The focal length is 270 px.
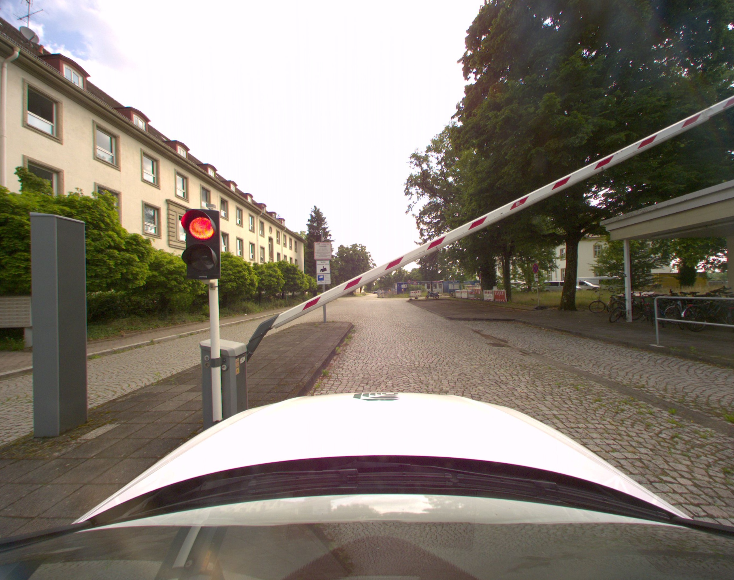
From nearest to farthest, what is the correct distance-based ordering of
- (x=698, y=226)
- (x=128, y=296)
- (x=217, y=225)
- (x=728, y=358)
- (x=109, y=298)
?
1. (x=217, y=225)
2. (x=728, y=358)
3. (x=698, y=226)
4. (x=128, y=296)
5. (x=109, y=298)

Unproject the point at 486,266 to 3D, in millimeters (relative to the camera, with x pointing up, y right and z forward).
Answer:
(2477, 12842, 30966)

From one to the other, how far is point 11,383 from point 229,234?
2509 centimetres

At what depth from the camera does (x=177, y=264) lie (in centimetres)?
1357

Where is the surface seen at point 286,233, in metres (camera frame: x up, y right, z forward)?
(9.04, -14.44, 46.11)

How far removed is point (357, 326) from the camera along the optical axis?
11.9 m

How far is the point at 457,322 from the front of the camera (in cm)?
1393

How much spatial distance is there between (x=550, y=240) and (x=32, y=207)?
20.5 m

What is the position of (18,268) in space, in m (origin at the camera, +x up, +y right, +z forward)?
(0.55, -9.90, 7.69)

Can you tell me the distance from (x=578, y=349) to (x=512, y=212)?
592 cm

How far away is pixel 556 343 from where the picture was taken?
312 inches

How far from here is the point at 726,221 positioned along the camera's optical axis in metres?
7.34

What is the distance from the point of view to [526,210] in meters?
3.04

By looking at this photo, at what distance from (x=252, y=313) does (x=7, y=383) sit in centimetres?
1598

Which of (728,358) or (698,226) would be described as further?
(698,226)

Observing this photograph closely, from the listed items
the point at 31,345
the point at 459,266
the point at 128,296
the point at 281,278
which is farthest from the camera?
the point at 459,266

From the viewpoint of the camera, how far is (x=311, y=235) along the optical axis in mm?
52437

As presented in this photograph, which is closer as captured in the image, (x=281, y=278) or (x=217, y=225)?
(x=217, y=225)

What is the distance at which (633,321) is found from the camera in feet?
33.0

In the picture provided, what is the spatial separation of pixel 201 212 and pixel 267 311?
75.7 ft

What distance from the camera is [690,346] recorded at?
5.98m

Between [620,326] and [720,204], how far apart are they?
4064mm

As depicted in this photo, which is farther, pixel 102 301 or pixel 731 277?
pixel 102 301
